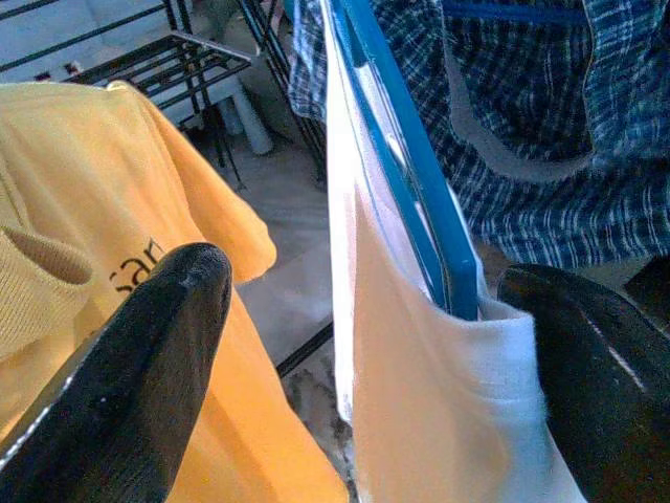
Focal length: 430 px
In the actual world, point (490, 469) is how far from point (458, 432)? ~0.008 metres
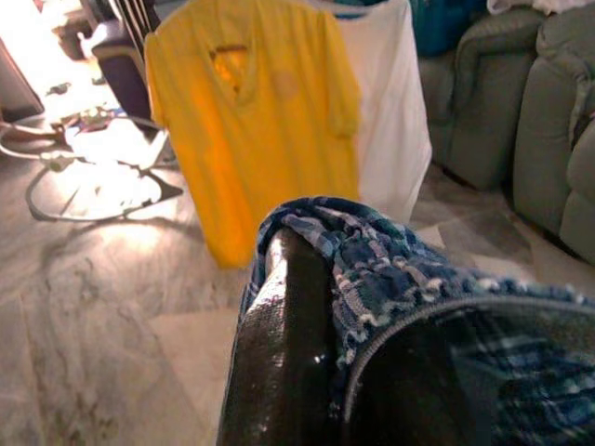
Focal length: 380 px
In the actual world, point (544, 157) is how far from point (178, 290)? ~1.072 metres
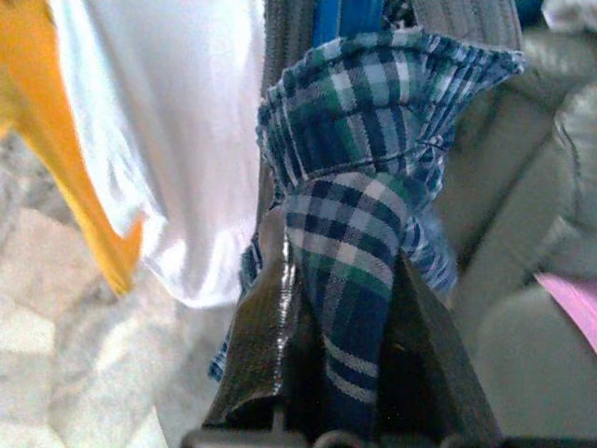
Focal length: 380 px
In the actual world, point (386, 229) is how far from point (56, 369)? ~0.939 metres
